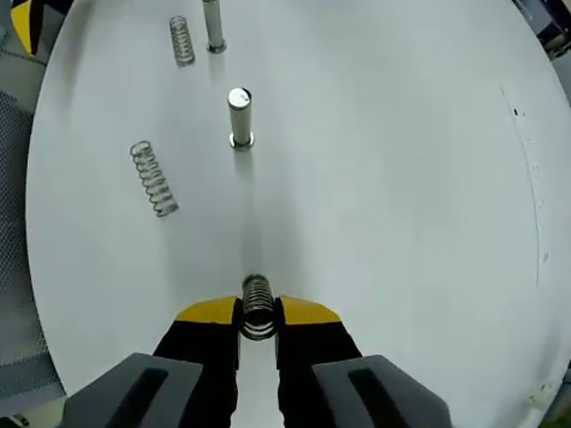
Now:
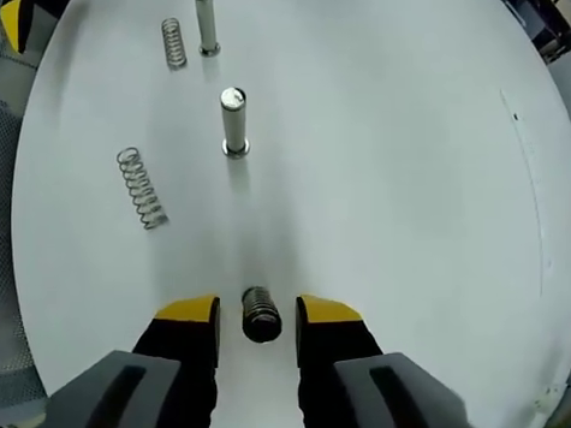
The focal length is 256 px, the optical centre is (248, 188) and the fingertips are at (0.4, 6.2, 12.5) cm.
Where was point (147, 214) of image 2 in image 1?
[159, 203]
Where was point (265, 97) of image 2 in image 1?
[269, 93]
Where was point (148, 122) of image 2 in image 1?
[157, 114]
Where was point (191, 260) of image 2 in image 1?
[201, 247]
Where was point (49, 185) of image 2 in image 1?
[63, 178]
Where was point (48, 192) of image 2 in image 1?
[62, 185]
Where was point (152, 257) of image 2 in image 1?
[163, 245]
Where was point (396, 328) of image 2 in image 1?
[389, 322]
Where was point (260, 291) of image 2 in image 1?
[259, 282]
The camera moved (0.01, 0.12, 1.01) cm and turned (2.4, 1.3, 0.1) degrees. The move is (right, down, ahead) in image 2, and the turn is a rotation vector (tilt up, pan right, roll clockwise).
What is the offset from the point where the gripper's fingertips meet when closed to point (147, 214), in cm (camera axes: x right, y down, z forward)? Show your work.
In image 1: (159, 203)
Lens distortion: small
Corrected for the turn = (159, 203) rotated by (-2.4, -1.3, -0.1) degrees = (152, 214)
Disparity in x = 152 - 147 = 5 px, too small to triangulate
Depth by eye ≈ 14.9 cm
Right of the camera ≈ -6.3 cm
Down from the camera ≈ 1.6 cm
Offset = (right, down, depth) - fingertips = (-6.3, 1.6, 14.9) - (0.4, 6.2, 12.5) = (-6.7, -4.6, 2.4) cm
Between the fingers? no
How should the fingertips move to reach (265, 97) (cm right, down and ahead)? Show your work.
In image 1: (269, 93)
Lens distortion: small
Corrected for the turn = (269, 93) rotated by (-2.4, -1.3, -0.1) degrees = (263, 105)
Disparity in y = 105 - 97 = 8 px, too small to triangulate
Depth by eye ≈ 17.2 cm
Right of the camera ≈ 1.2 cm
Down from the camera ≈ -6.4 cm
Offset = (right, down, depth) - fingertips = (1.2, -6.4, 17.2) - (0.4, 6.2, 12.5) = (0.8, -12.6, 4.7) cm
Between the fingers? no
